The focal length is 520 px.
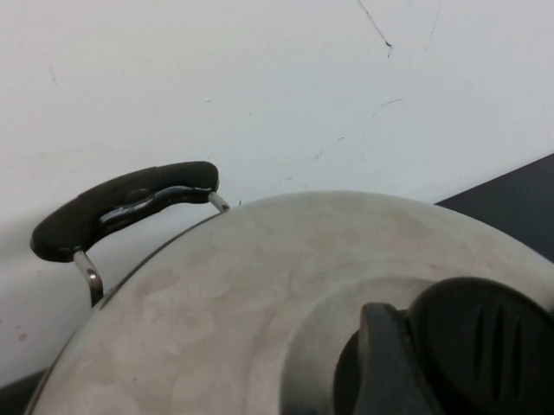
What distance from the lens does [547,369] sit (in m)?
0.105
